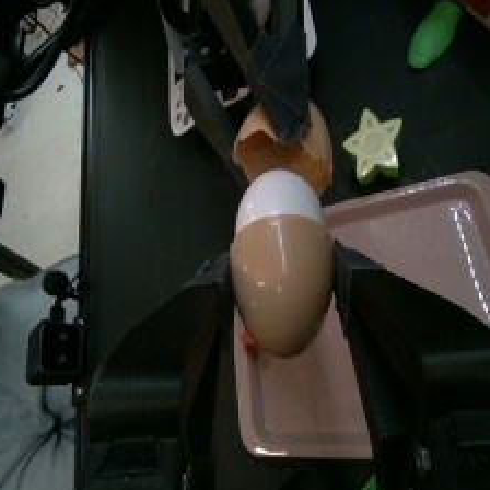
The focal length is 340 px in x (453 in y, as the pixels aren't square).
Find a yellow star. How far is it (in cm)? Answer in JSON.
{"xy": [372, 147], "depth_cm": 27.6}
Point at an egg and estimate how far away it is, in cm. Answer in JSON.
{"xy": [281, 252], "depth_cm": 11.6}
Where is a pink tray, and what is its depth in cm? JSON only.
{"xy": [453, 237], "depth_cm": 25.8}
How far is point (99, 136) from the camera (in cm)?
49.6
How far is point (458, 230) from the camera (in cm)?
25.9
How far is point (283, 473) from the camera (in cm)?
25.9
